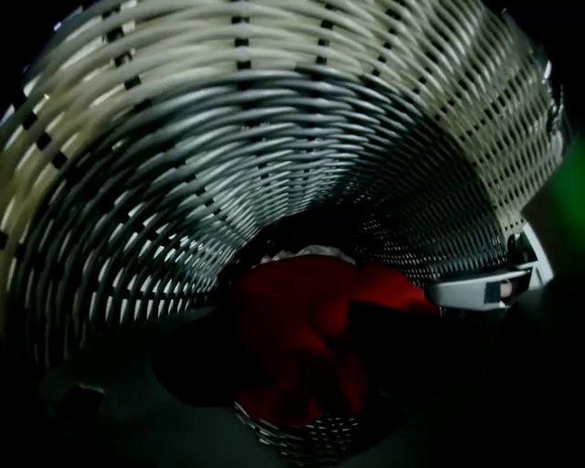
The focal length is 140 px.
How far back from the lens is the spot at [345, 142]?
10.0 cm.
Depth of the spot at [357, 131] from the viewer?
8.9 cm.
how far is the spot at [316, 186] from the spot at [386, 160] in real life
8.6 cm.
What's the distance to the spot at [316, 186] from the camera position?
14.8 cm.
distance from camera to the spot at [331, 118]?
7.3 cm.
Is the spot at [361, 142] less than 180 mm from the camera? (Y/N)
Y.
